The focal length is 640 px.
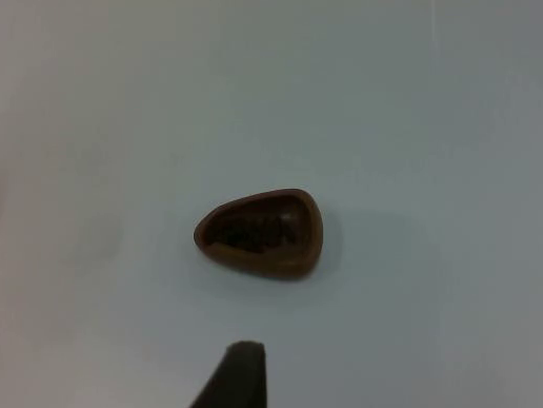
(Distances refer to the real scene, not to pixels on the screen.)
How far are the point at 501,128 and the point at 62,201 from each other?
37.8 centimetres

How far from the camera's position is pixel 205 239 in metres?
0.474

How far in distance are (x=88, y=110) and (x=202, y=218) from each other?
0.176 meters

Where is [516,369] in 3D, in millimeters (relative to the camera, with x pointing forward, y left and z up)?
(412, -158, -107)

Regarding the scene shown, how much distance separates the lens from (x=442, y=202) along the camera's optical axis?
0.508 m

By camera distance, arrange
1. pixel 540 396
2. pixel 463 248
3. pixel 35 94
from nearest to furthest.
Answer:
pixel 540 396 < pixel 463 248 < pixel 35 94

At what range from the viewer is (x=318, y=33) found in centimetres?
66.7

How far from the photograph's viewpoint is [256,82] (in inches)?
24.33

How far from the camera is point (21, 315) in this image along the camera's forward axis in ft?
1.502

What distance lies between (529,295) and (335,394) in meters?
0.158

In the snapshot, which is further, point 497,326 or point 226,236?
point 226,236

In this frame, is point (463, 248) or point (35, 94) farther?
point (35, 94)

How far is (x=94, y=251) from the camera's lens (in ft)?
1.614

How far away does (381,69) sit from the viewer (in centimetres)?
62.5

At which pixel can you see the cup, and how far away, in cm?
(262, 233), 49.0 cm

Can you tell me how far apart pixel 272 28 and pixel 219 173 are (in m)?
0.213

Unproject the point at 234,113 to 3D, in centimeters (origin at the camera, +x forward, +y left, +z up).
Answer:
(59.1, 3.4, 8.3)

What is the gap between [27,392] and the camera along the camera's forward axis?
1.375ft
